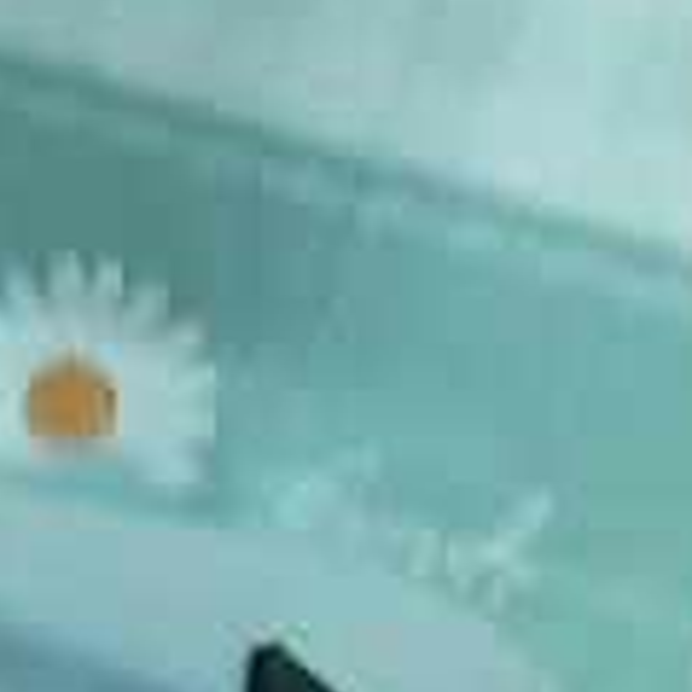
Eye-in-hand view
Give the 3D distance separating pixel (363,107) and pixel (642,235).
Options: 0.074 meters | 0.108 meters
0.108 meters

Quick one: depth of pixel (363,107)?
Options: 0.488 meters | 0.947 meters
0.488 meters

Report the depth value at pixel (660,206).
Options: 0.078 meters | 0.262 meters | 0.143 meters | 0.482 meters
0.482 meters

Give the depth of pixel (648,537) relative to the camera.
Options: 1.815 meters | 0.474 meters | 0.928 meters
0.474 meters

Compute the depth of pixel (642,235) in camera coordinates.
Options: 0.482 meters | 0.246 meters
0.482 meters

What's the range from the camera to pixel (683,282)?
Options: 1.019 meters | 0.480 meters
0.480 meters

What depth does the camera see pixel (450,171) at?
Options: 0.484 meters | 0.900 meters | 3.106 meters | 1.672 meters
0.484 meters

